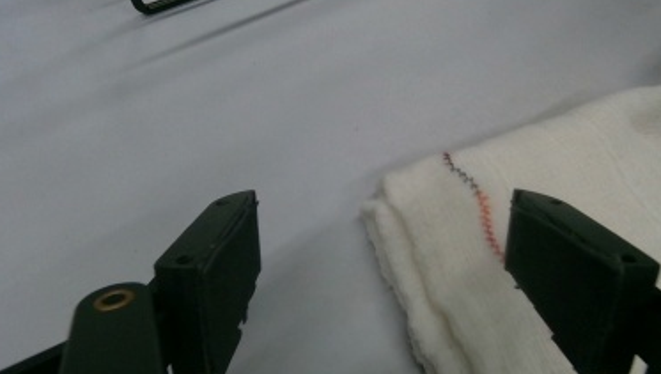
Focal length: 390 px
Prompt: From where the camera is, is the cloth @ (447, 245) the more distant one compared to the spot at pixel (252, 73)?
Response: no

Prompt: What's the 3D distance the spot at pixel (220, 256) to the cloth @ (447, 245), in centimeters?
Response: ~7.9 centimeters

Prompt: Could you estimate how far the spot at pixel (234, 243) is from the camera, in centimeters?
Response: ~7.9 centimeters

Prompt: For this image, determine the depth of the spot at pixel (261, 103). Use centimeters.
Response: ~15.9 centimeters

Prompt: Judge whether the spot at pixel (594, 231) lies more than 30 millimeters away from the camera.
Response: yes

